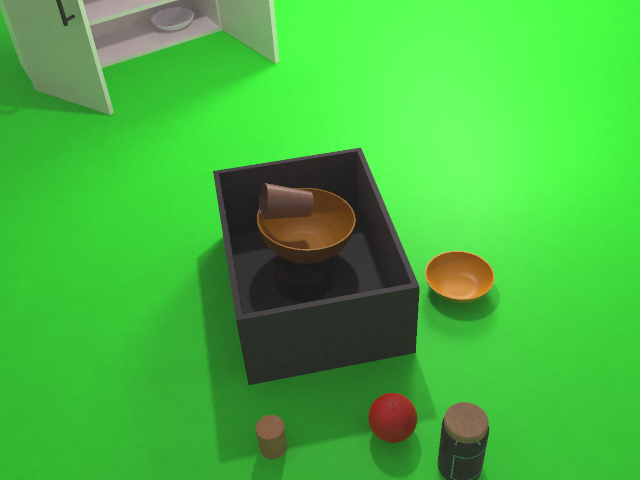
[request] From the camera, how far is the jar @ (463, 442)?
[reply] 104 centimeters
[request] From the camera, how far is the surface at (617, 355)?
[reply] 129 centimeters
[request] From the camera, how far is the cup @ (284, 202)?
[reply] 137 centimeters
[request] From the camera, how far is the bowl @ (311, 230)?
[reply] 148 centimeters
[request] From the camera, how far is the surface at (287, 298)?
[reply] 142 centimeters
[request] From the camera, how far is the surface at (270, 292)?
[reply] 143 centimeters
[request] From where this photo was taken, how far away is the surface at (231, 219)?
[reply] 153 centimeters
